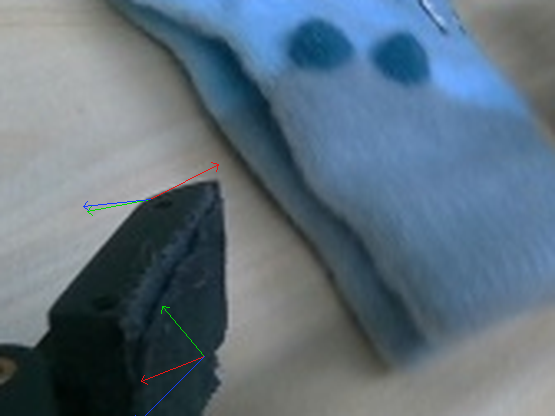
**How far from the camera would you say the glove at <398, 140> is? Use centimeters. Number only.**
14.5

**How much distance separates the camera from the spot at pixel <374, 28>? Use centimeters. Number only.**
15.6

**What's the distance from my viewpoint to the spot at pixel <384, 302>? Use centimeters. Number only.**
14.4

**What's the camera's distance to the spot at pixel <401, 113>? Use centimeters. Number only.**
14.8

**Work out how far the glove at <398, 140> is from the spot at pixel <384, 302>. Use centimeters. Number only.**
3.3

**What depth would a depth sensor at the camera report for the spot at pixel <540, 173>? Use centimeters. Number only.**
15.1

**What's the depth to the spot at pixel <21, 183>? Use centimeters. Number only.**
14.3

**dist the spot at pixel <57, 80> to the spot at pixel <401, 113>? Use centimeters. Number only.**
7.2

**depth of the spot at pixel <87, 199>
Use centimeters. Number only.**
14.5

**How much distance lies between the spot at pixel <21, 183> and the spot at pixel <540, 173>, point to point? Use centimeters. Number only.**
10.6

